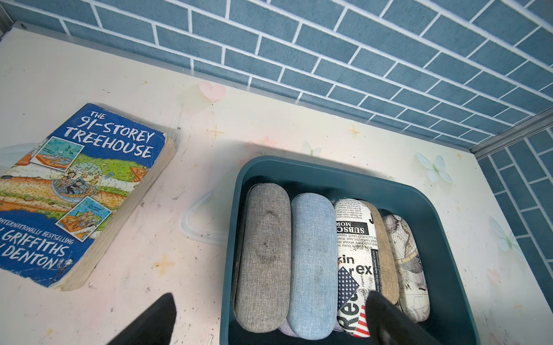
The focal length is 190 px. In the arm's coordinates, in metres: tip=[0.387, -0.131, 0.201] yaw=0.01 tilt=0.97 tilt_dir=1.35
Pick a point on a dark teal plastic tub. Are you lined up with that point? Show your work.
Dark teal plastic tub: pixel (450, 322)
Going straight down, the gripper lands at: (232, 290)
Gap right in the image ≈ 0.321 m
Gap up in the image ≈ -0.041 m
Image right, in the arm's axes = (cos(yaw), sin(yaw)) = (cos(0.01), sin(0.01)) = (1.000, 0.010)
Image up, in the arm's axes = (-sin(yaw), cos(yaw)) = (-0.010, 1.000)
Move = gap right × image right + gap up × image up = 0.321 × (1.000, 0.010) + (-0.041) × (-0.010, 1.000) = (0.321, -0.038) m
Goal = tip + move = (0.387, -0.131) + (0.321, -0.038) = (0.708, -0.169) m
Length of the move = √(0.321² + (-0.038)²) = 0.323 m
Lined up (within 0.02 m)? 0.323 ≥ 0.02, so no
